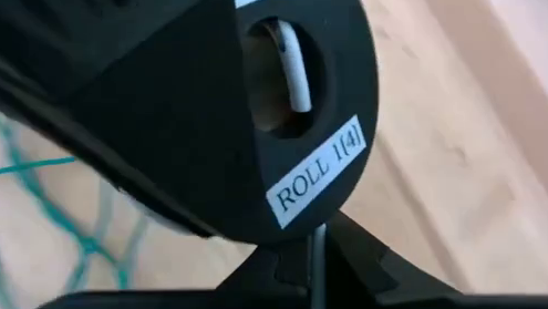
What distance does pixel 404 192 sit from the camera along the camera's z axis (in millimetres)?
176

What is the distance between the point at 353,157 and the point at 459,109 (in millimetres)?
129

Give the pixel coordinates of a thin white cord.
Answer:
(318,284)

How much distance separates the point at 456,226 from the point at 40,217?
20.3 cm

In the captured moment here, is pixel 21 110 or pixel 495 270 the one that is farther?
pixel 495 270

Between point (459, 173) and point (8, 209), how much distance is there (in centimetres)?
22.1

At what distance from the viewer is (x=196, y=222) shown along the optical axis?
6.0 centimetres

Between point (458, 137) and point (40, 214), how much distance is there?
209mm

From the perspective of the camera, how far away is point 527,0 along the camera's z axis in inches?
7.29

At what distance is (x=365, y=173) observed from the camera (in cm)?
17.6

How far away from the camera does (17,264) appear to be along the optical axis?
0.557 ft

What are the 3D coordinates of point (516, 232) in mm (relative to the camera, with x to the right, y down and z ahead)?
(121, 39, 175)

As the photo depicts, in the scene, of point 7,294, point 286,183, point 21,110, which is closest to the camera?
point 21,110

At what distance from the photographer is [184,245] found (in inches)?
6.78

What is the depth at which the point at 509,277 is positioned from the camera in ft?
0.570

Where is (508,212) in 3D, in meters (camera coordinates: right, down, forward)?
(0.118, 0.029, 0.176)

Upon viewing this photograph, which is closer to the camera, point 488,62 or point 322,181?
point 322,181

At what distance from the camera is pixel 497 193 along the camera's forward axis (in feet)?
0.580
